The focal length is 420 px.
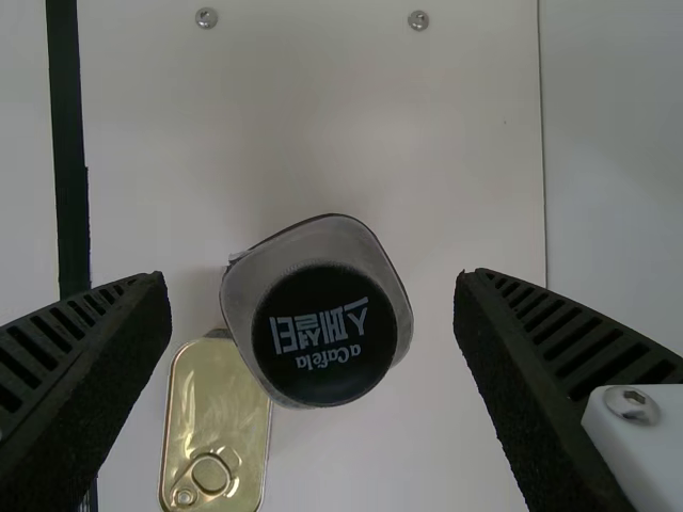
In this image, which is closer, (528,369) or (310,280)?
(528,369)

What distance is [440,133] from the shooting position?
0.925ft

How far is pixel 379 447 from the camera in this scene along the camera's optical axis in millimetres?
279

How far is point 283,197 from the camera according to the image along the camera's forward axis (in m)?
0.27

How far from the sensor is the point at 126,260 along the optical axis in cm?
26.5

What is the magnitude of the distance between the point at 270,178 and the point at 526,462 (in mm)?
231

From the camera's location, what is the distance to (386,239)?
279mm

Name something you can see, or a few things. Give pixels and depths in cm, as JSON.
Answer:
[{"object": "black bottle cap", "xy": [326, 336], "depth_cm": 11.1}]

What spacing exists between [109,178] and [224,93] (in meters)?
0.09

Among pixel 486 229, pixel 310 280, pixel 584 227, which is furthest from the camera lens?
pixel 486 229

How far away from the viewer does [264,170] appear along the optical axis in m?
0.27

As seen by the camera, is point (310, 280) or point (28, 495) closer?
point (28, 495)

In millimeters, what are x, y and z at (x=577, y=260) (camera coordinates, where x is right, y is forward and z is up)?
(148, 261, -3)

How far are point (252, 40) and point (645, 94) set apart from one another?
22.6 cm

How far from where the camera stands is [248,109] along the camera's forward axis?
27.1 centimetres

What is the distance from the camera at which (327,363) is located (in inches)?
4.37

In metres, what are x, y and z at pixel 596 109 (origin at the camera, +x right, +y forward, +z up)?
(0.145, 0.238, 0.084)

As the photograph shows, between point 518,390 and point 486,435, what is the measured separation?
241 mm
